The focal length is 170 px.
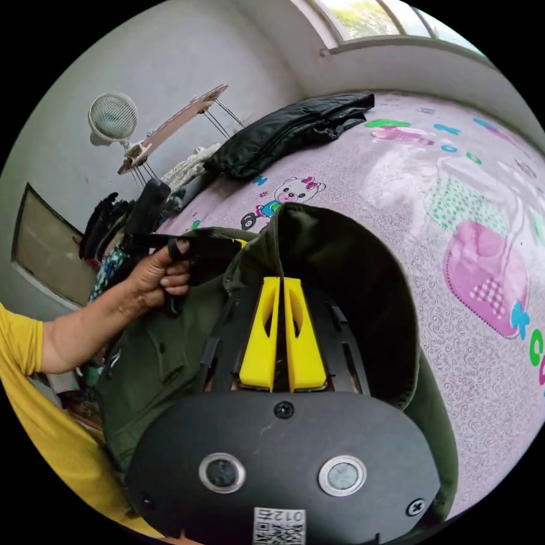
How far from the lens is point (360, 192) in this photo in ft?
0.655

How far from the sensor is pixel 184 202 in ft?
1.832

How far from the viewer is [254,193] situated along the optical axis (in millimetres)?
336

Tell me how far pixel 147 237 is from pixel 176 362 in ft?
0.532

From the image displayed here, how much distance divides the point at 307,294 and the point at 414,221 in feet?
0.523

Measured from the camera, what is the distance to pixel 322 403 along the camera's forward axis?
0.139ft

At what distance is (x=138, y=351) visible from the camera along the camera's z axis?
0.227 meters

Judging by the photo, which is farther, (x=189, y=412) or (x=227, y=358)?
(x=227, y=358)

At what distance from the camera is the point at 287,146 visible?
1.117 feet

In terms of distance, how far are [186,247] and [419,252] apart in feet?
0.835

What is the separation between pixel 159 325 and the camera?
23.0 cm

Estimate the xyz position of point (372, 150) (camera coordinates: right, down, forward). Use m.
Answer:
(0.188, -0.236, 0.240)

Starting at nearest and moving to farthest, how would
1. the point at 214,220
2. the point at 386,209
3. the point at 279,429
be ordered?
the point at 279,429 < the point at 386,209 < the point at 214,220

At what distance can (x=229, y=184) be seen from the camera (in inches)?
17.69

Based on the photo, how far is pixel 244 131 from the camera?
0.392 meters

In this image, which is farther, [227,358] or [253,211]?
[253,211]

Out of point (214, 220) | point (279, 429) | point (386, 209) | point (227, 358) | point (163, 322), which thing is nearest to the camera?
point (279, 429)

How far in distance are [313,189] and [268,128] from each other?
0.833 feet

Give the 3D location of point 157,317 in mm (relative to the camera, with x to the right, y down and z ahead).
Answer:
(-193, 73, 239)

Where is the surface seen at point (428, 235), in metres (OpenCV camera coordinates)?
(0.161, -0.040, 0.127)

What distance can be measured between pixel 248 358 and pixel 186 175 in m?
0.716

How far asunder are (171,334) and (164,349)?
27 millimetres

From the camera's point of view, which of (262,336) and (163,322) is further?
(163,322)
